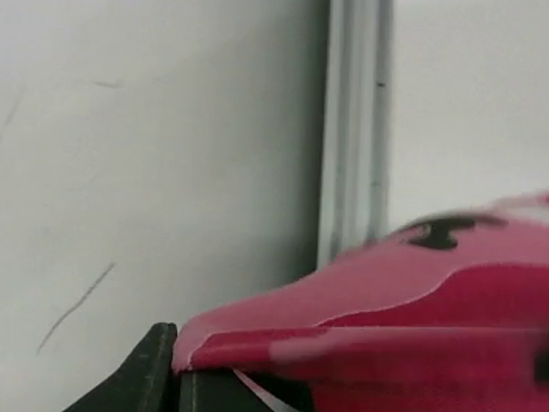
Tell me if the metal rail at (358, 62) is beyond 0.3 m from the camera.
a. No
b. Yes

b. Yes

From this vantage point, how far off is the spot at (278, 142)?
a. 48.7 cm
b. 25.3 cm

a. 48.7 cm

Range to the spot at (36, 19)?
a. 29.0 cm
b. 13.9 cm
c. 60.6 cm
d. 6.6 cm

a. 29.0 cm

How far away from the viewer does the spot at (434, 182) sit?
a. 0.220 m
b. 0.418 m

b. 0.418 m

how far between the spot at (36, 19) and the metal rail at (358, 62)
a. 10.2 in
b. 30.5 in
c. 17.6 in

a. 10.2 in

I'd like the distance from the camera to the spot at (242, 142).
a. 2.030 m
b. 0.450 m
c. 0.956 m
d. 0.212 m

b. 0.450 m

